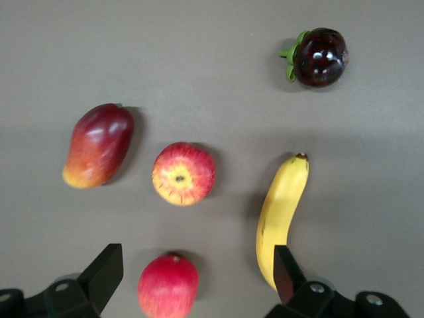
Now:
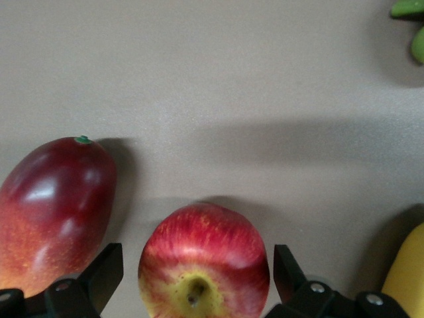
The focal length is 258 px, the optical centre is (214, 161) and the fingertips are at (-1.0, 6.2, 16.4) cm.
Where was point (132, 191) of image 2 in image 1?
[141, 137]
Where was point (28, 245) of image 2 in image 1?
[90, 154]
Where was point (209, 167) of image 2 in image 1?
[184, 126]
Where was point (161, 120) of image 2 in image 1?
[160, 98]
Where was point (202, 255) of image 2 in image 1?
[184, 159]
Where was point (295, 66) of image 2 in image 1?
[232, 75]
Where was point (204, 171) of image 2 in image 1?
[181, 128]
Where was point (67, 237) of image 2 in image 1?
[109, 153]
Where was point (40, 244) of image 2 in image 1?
[96, 155]
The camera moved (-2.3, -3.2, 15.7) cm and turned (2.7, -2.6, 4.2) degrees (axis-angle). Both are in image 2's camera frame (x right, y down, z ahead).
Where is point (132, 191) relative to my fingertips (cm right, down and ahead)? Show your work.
Match in image 1: (141, 137)
Lens distortion: small
Without the rotation = (141, 137) rotated by (-2.7, 2.6, -4.2) degrees = (153, 154)
Shift in y = 154 - 191 = -37 px
Pixels from centre = 154 - 161 = -7 px
Depth = (focal length * move down - pixels from centre * move ahead) / shift = (258 * (-3.2) - (-7) * 15.7) / (-37) = (-825.6 - (-109.9)) / (-37) = -715.7 / (-37) = 19.3 cm
Right of the camera = (x - centre x) * depth / focal length = (132 - 214) * 19.3 / 258 = -6.1 cm
Down from the camera = (y - centre y) * depth / focal length = (191 - 161) * 19.3 / 258 = 2.2 cm
Offset = (right, down, depth) - fingertips = (-6.1, 2.2, 19.3) - (-1.0, 6.2, 16.4) = (-5.1, -4.0, 2.9) cm
Is that point where the fingertips would close? no
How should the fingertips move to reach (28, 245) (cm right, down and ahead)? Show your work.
Match in image 1: (90, 154)
Lens distortion: small
Without the rotation = (90, 154) rotated by (-2.7, 2.6, -4.2) degrees = (104, 175)
Shift in x = 104 - 28 = 76 px
Pixels from centre = 104 - 214 = -110 px
Depth = (focal length * move right - pixels from centre * move ahead) / shift = (258 * (-2.3) - (-110) * 15.7) / 76 = (-593.4 - (-1727)) / 76 = 1133.6 / 76 = 14.9 cm
Right of the camera: about -10.9 cm
Down from the camera: about 4.9 cm
Offset = (right, down, depth) - fingertips = (-10.9, 4.9, 14.9) - (-1.0, 6.2, 16.4) = (-9.9, -1.3, -1.5) cm
Is that point where the fingertips would close? no
